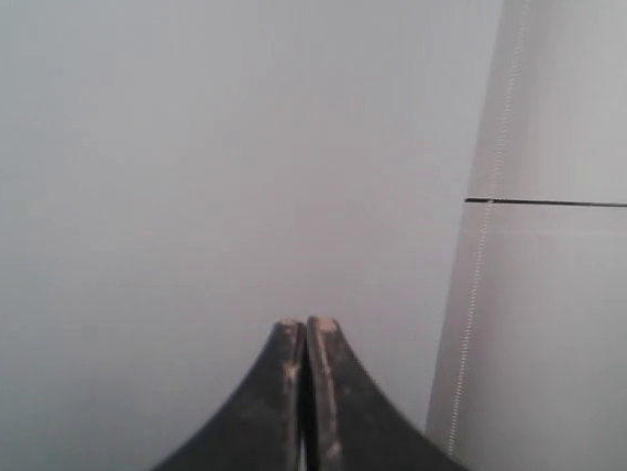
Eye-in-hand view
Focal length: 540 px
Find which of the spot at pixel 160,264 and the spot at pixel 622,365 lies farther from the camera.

spot at pixel 622,365

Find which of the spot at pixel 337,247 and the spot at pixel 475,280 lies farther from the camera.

spot at pixel 475,280

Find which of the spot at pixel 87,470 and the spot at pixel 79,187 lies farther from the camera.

spot at pixel 87,470

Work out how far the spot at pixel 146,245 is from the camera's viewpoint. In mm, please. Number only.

716

